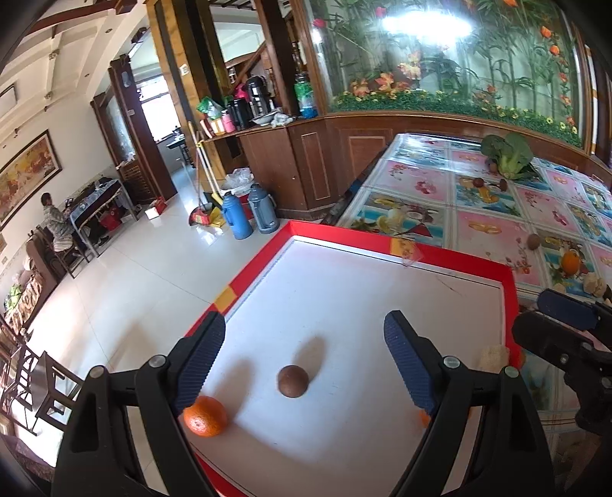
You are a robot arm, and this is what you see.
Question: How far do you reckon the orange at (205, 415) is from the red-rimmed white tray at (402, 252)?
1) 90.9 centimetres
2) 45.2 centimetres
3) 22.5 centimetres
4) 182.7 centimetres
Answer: 3) 22.5 centimetres

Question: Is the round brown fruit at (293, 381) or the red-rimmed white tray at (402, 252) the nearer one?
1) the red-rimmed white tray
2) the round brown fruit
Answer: 2) the round brown fruit

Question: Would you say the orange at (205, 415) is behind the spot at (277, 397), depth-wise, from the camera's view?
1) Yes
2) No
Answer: 2) No

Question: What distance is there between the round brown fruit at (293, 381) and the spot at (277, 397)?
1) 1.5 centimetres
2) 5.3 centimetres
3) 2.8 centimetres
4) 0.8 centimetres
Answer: 3) 2.8 centimetres

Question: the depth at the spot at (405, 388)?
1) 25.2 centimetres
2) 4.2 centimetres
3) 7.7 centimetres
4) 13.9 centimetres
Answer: 4) 13.9 centimetres

